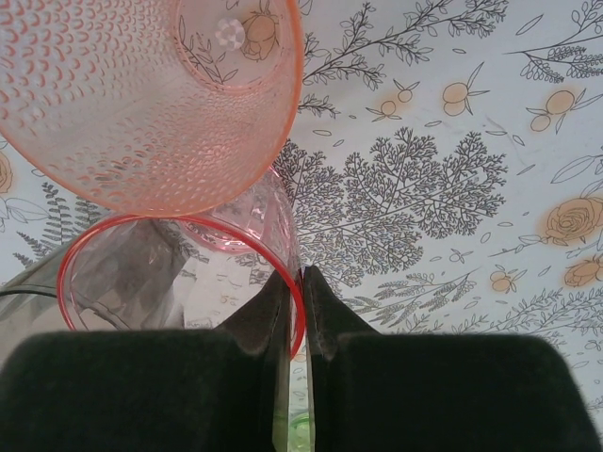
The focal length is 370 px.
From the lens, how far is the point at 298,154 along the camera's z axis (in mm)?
189

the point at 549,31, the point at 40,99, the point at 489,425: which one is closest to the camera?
the point at 489,425

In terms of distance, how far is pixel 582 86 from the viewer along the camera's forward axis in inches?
6.44

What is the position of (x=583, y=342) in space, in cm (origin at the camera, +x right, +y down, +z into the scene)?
(18.5, 7.8, 24.2)

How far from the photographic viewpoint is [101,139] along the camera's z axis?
10.8 centimetres

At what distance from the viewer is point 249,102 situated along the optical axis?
16.4cm

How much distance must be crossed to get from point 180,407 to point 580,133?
20.8 centimetres

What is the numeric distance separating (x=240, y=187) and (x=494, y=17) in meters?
0.135

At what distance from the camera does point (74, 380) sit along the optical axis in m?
0.032

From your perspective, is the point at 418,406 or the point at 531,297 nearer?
the point at 418,406

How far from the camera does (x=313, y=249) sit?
8.57 inches

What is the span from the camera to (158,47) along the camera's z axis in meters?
0.153

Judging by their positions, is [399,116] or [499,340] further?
[399,116]

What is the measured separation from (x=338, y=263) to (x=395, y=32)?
0.125 metres

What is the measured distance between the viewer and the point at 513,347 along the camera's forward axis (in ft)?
0.111

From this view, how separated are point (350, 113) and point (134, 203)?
0.372ft

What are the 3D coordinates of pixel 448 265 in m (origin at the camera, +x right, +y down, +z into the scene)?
(0.085, 0.024, 0.217)
